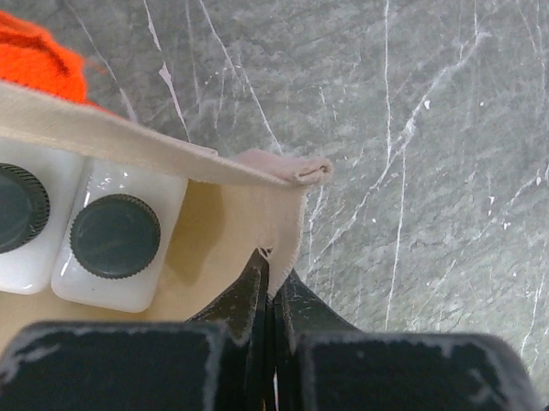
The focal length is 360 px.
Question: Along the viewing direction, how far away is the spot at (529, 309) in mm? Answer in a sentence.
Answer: Relative to the camera, the spot at (529, 309) sits at a depth of 469 millimeters.

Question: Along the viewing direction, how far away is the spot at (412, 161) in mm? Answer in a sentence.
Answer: Relative to the camera, the spot at (412, 161) sits at a depth of 396 millimeters.

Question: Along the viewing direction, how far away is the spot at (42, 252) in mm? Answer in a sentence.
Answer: Relative to the camera, the spot at (42, 252) sits at a depth of 153 millimeters.

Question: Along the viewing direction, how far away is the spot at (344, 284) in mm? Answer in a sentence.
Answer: Relative to the camera, the spot at (344, 284) sits at a depth of 385 millimeters.

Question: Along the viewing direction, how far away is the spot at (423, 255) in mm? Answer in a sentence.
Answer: Relative to the camera, the spot at (423, 255) sits at a depth of 411 millimeters.

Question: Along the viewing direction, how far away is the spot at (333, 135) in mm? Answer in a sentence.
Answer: Relative to the camera, the spot at (333, 135) sits at a depth of 366 millimeters.

